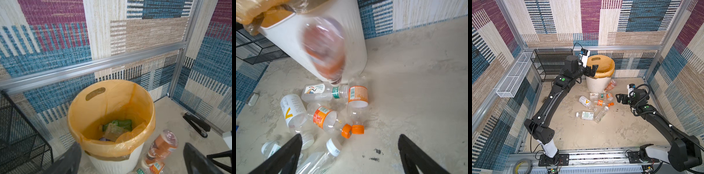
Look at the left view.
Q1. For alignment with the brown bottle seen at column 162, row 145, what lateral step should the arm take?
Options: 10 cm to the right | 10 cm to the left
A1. 10 cm to the right

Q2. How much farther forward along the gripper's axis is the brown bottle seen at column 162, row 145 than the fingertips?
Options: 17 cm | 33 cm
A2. 17 cm

